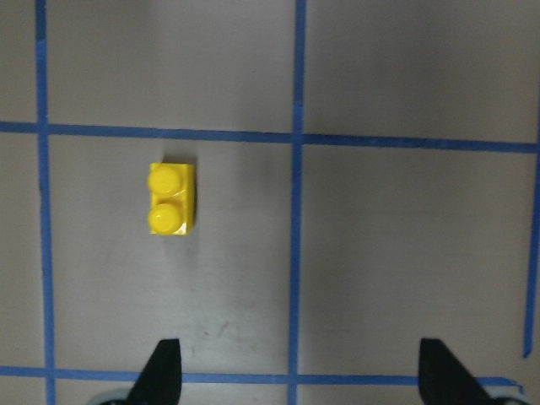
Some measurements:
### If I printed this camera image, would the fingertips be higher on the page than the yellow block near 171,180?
No.

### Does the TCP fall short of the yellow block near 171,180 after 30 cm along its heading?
No.

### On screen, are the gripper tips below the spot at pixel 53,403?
No.

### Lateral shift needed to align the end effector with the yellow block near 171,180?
0.097 m to the left.

